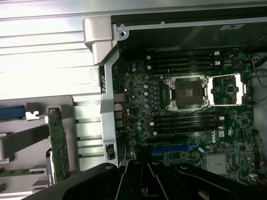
(1) Has the gpu @ (x=57, y=145) got more than 50 centimetres of space between it and the camera?
Solution: No
(2) Has the point at (x=13, y=152) got more than 47 centimetres of space between it and the camera?
Solution: No
(3) Has the open processor socket @ (x=188, y=93) got more than 50 centimetres of space between it and the camera?
Solution: No
